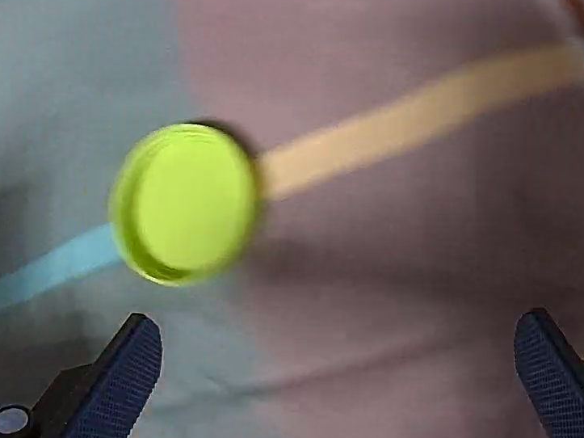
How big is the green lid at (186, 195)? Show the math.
Real size ≈ 5.8 cm
Edges: (157, 281), (210, 127)
Size in the image = √((210 − 157)² + (281 − 127)²) = 163 px
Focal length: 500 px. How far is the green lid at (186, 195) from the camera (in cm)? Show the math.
Distance = focal length × real size ÷ size in the image = 500 × 5.8 ÷ 163 = 17.8 cm
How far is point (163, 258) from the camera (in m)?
0.169
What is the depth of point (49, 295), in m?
0.183
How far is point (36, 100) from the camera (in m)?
0.209
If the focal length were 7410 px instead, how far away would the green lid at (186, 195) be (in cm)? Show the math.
Distance = focal length × real size ÷ size in the image = 7410 × 5.8 ÷ 163 = 263.7 cm
